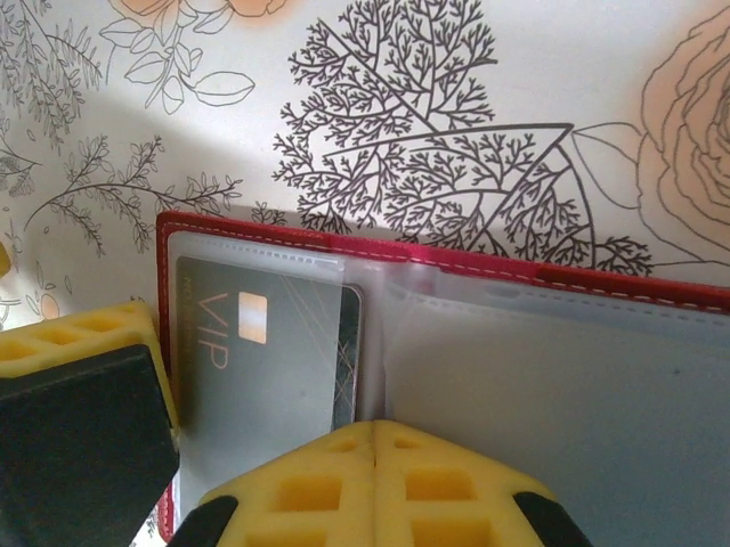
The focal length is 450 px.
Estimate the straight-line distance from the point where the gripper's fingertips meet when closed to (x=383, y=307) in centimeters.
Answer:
2.9

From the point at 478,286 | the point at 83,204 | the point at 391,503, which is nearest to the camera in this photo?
the point at 391,503

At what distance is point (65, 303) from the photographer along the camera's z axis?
16.1 centimetres

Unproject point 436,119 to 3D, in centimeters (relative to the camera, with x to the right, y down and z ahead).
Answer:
(1.3, -2.9, 8.5)

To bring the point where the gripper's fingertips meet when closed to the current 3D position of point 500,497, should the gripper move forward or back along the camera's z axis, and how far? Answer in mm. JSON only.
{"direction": "back", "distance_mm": 32}

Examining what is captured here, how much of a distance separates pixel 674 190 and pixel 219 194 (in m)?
0.099

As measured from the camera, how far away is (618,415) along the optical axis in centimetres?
7.6

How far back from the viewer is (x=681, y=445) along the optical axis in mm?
72

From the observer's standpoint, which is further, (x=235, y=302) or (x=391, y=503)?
(x=235, y=302)

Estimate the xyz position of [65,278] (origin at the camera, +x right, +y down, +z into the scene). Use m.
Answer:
(-0.109, 0.002, 0.159)

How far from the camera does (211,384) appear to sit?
0.410ft

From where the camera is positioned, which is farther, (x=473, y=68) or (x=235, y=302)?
(x=235, y=302)

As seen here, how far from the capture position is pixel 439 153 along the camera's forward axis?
86mm

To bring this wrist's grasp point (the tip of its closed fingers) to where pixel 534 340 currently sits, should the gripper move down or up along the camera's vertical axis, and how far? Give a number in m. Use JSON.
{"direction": "up", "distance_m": 0.023}

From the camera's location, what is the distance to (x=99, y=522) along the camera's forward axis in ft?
0.298

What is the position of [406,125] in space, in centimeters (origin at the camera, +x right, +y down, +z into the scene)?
(0.8, -2.9, 8.8)

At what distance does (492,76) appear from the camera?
7.9 cm

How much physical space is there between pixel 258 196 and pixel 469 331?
6.0cm

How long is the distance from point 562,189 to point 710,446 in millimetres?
47

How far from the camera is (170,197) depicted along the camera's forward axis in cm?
12.5

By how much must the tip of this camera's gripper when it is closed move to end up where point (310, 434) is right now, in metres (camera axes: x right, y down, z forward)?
(-0.015, 0.004, 0.016)

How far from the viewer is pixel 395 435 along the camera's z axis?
0.083 metres

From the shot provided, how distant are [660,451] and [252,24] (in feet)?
0.395

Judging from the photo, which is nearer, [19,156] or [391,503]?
[391,503]

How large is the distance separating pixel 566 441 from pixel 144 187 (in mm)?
127

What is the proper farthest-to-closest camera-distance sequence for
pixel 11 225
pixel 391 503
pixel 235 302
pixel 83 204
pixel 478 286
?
1. pixel 11 225
2. pixel 83 204
3. pixel 235 302
4. pixel 478 286
5. pixel 391 503

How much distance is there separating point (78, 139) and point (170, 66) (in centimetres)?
5.0
